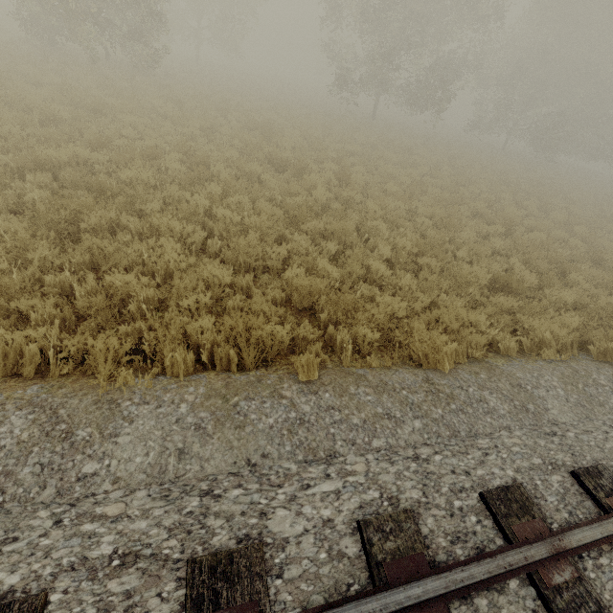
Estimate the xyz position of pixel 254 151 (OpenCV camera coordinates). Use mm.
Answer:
(-1834, -5433, 10766)

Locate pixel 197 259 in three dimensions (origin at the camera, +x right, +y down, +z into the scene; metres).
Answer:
(-2.06, -0.90, 5.82)

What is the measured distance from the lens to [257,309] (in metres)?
3.94

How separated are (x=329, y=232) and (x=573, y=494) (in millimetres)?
5740

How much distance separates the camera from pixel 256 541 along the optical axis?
2.14 meters

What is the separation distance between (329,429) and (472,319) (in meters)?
3.59

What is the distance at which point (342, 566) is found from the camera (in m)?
2.14

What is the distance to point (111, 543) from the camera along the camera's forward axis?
198cm

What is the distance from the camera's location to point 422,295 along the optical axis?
591 cm

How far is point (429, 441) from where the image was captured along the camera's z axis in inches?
128

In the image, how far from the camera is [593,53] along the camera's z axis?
25531 millimetres

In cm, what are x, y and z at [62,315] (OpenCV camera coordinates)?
(-303, 11, 381)

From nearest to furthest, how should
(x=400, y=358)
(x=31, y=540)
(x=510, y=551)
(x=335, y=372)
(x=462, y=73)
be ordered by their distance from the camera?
(x=31, y=540), (x=510, y=551), (x=335, y=372), (x=400, y=358), (x=462, y=73)

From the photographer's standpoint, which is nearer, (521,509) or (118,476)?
(118,476)

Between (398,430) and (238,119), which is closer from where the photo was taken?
(398,430)

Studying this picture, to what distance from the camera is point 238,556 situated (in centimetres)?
201

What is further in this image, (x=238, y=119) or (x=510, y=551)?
(x=238, y=119)

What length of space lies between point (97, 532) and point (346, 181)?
1112 centimetres

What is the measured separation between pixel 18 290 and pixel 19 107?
351 inches

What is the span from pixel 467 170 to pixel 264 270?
17253 millimetres

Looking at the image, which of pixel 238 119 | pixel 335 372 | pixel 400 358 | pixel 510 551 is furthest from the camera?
pixel 238 119

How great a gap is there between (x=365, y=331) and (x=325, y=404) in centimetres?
145

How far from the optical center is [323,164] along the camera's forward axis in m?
12.5
